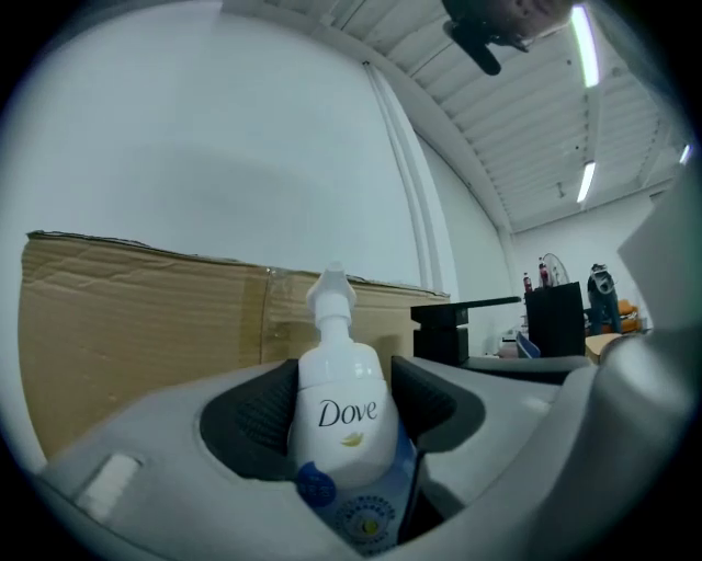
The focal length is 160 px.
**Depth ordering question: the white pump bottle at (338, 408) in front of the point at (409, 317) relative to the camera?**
Yes.

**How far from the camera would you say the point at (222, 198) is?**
Approximately 14.5 cm.

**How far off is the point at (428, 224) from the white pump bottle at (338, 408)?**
Approximately 38.6 cm.

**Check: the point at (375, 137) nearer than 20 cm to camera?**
No.

